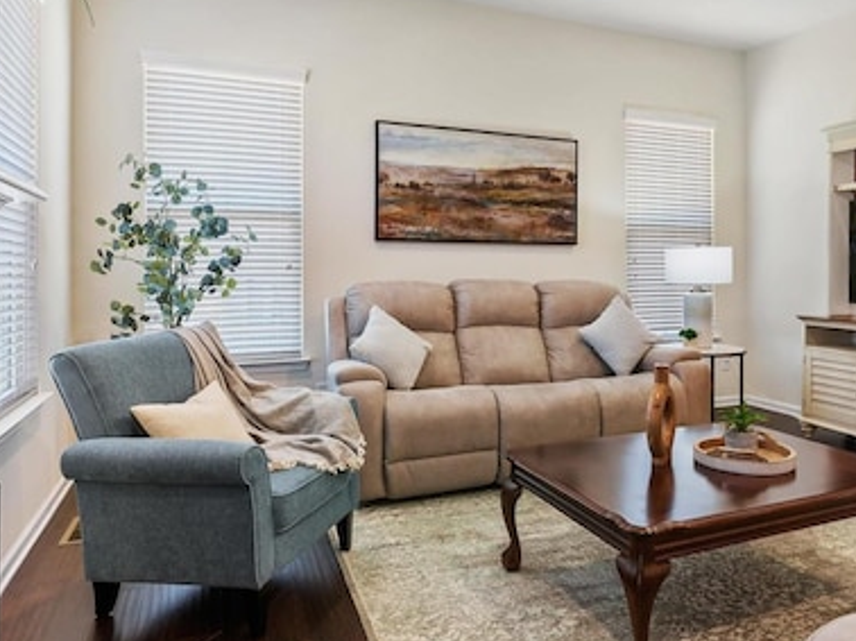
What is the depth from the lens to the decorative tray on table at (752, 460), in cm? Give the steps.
Opposite edges: (693, 454), (797, 454)
Physical size across the line of sight ≈ 36.5 cm
Size in pixels = 797 - 693 = 104 px
Focal length ≈ 670 px
Distance from the camera = focal length * physical size / size in pixels = 670 * 36.5 / 104 = 235.1 cm
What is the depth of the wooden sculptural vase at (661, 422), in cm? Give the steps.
Opposite edges: (663, 364), (659, 467)
Physical size across the line of sight ≈ 35.7 cm
Size in pixels = sqrt((663 - 659)^2 + (467 - 364)^2) = 103 px
Distance from the camera = focal length * physical size / size in pixels = 670 * 35.7 / 103 = 232.2 cm
